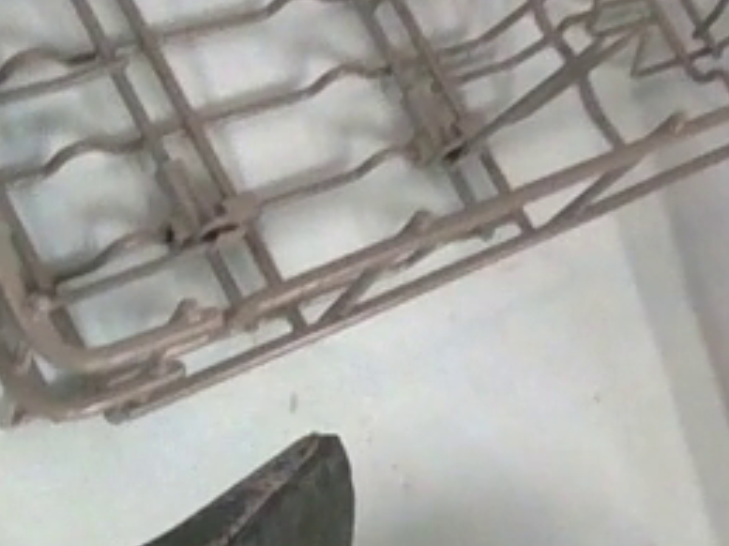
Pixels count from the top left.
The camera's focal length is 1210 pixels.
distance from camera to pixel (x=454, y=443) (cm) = 36.4
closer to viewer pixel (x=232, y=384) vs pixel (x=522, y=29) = pixel (x=232, y=384)
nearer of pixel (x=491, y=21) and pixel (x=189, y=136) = pixel (x=189, y=136)
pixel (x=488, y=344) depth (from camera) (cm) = 38.0
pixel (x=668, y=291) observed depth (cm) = 41.2
